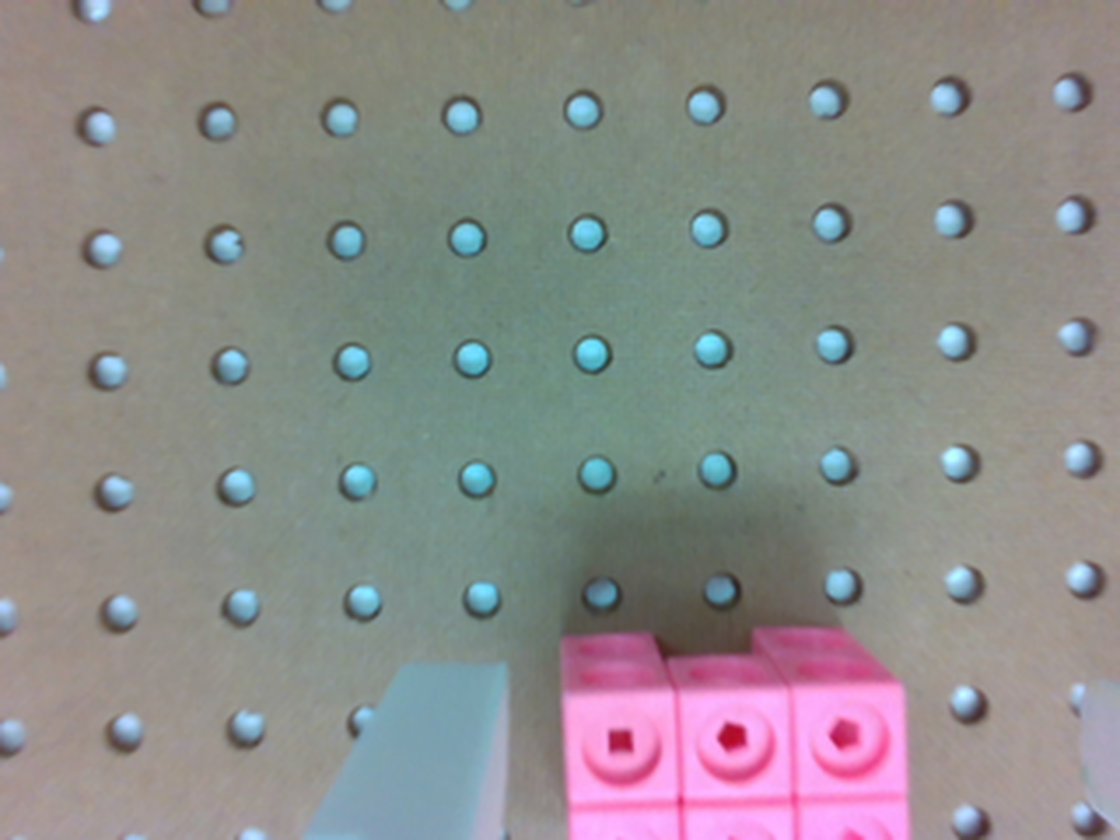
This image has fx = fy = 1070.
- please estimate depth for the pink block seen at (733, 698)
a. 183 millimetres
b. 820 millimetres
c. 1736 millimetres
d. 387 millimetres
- a. 183 millimetres
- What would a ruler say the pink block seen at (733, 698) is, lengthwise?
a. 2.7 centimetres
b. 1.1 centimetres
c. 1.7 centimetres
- a. 2.7 centimetres
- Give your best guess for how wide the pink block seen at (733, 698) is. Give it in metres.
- 0.018 metres
